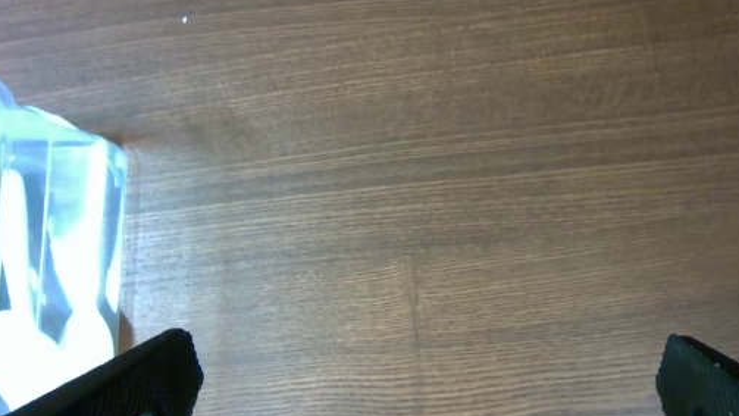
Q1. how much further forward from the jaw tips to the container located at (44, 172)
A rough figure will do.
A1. 21 cm

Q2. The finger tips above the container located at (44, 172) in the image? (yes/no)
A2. no

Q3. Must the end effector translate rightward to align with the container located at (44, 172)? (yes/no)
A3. no

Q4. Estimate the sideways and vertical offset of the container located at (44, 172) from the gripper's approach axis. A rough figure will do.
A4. left 25 cm; down 5 cm

